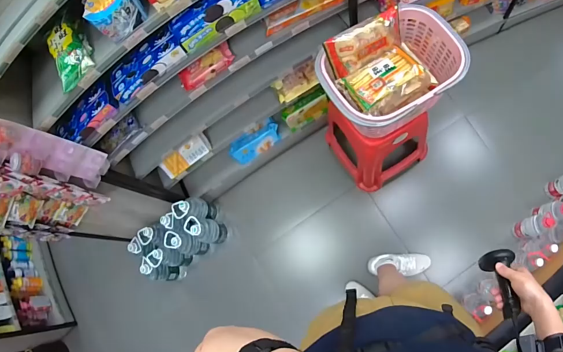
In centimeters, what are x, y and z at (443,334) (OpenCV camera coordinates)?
(23.0, 24.1, 45.4)

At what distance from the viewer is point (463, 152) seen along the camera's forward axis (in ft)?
5.147

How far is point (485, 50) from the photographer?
60.64 inches

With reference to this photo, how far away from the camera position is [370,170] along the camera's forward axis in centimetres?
131.3

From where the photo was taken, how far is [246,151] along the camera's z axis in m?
1.507

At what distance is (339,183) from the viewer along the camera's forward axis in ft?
5.212

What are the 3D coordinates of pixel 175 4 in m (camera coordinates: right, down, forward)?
(-0.258, -0.363, 0.693)

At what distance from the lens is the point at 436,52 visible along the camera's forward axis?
3.316ft

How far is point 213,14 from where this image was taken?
78.6 cm

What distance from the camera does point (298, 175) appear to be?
1622 mm

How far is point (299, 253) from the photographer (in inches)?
62.08

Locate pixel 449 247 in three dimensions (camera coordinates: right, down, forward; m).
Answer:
(0.821, 0.359, 1.595)
